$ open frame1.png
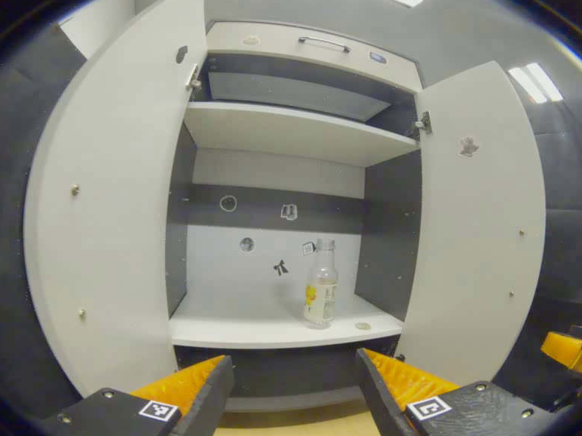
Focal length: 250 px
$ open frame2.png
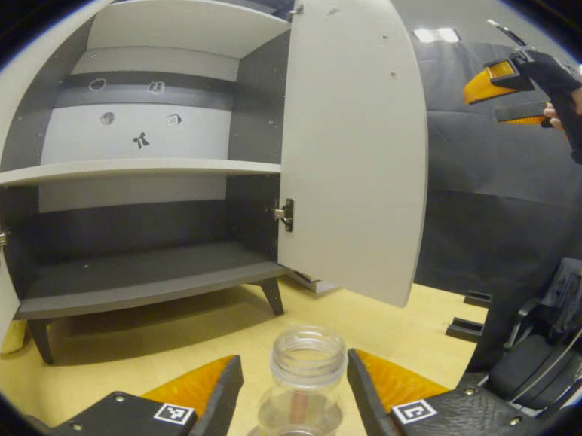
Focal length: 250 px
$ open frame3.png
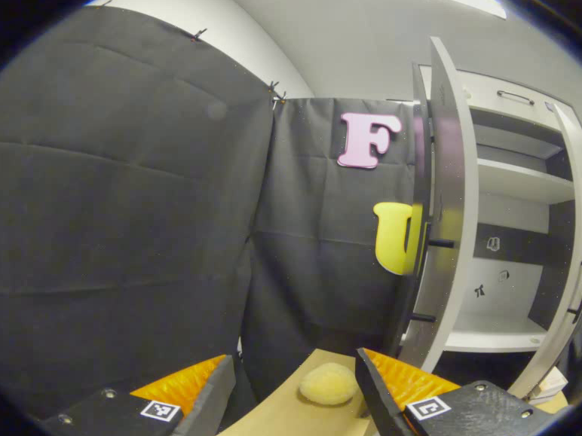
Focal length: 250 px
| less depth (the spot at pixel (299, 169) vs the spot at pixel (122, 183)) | the spot at pixel (122, 183) |
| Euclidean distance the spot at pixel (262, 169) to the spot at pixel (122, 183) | 66 centimeters |
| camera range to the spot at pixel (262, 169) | 109 centimeters |
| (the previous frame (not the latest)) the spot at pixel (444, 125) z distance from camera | 80 centimeters |
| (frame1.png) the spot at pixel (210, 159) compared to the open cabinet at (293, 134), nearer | the open cabinet at (293, 134) |
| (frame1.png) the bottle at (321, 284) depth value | 45 centimeters |
